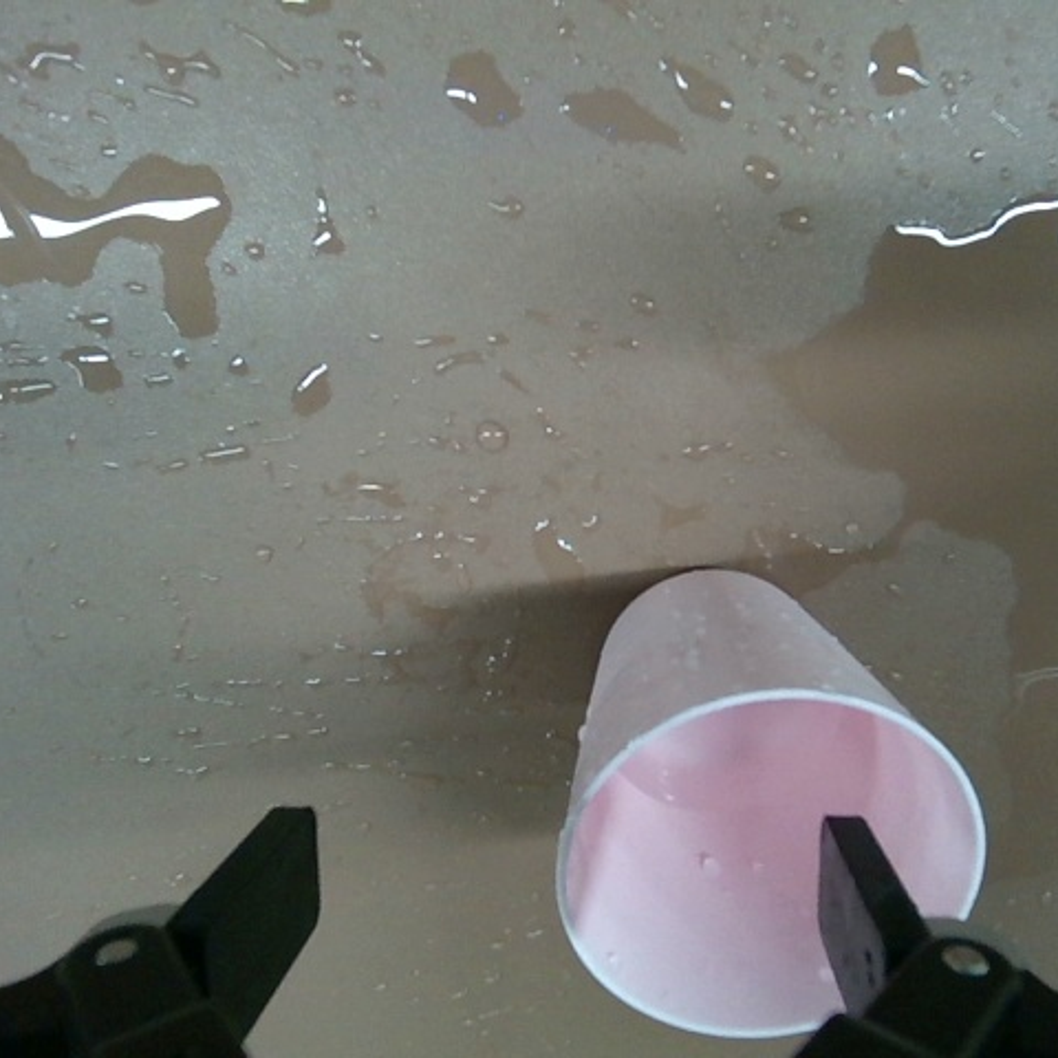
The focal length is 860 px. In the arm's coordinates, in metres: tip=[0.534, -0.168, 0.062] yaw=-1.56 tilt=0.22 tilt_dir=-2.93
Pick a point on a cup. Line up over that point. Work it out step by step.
Cup: at (772, 858)
Spot straight below the gripper: (570, 861)
Error right in the picture ≈ 0.046 m
Error up in the picture ≈ -0.022 m
Picture right, in the arm's axes = (cos(yaw), sin(yaw)) = (cos(-1.56), sin(-1.56)) = (0.011, -1.000)
Picture up, in the arm's axes = (-sin(yaw), cos(yaw)) = (1.000, 0.011)
Move = error right · picture right + error up · picture up = 0.046 · (0.011, -1.000) + (-0.022) · (1.000, 0.011) = (-0.021, -0.046) m
Goal = tip + move = (0.534, -0.168) + (-0.021, -0.046) = (0.513, -0.214) m
Length of the move = √((-0.021)² + (-0.046)²) = 0.051 m
Lined up before the move (within 0.02 m)? 0.051 ≥ 0.02, so no
